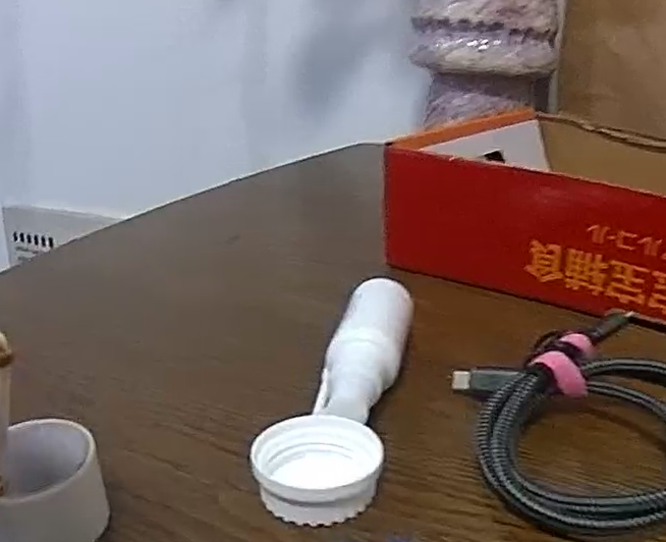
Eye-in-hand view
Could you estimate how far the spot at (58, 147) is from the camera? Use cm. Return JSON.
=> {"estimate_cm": 117.0}
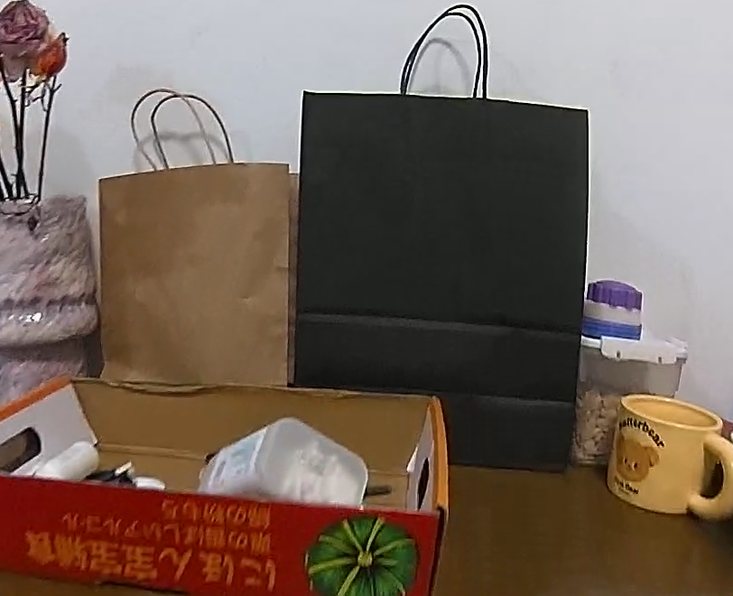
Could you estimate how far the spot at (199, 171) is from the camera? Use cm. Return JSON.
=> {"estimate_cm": 64.3}
